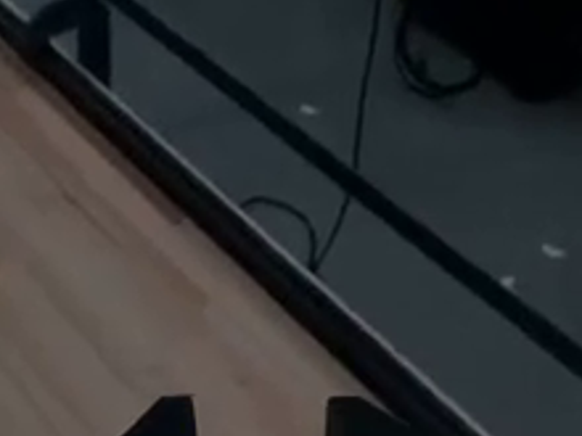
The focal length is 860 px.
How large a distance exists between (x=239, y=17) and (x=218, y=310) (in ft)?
7.163

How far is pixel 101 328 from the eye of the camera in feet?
1.838

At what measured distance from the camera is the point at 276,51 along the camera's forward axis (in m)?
2.549

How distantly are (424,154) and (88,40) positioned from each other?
1542 millimetres

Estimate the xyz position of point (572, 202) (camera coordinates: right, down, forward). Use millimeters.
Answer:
(681, -34, 2218)

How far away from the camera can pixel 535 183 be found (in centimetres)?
225.2

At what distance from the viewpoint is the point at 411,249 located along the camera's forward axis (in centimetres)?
198.4

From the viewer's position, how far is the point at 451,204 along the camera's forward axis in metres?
2.135

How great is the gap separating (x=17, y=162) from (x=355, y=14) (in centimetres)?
223.1

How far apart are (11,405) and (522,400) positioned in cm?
137.7

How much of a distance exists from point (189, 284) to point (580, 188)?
1.835m

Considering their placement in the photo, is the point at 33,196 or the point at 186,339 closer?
the point at 186,339

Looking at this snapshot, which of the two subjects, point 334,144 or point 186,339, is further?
point 334,144

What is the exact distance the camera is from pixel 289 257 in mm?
622

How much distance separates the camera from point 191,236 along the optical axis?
643mm

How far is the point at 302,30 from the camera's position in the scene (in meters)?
2.664

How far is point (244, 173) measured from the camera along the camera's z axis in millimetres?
2097

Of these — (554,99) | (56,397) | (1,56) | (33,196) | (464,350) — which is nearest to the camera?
(56,397)

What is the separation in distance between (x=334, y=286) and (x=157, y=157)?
119.9 cm

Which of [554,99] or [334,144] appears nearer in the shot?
[334,144]

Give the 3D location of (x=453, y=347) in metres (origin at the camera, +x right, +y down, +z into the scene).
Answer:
(0.323, 0.265, 1.783)

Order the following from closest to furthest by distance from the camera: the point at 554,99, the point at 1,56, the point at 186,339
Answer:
the point at 186,339 → the point at 1,56 → the point at 554,99

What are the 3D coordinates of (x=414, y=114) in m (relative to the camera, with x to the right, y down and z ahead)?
(0.320, -0.272, 2.399)
